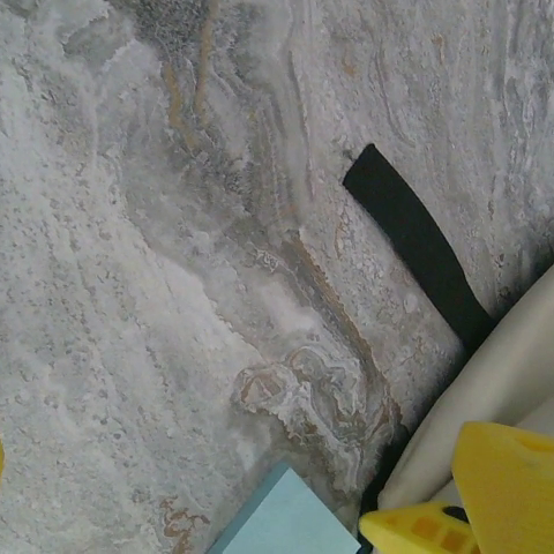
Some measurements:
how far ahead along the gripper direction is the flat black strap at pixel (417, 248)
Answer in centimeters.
14.8
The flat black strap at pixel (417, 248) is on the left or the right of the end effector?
right
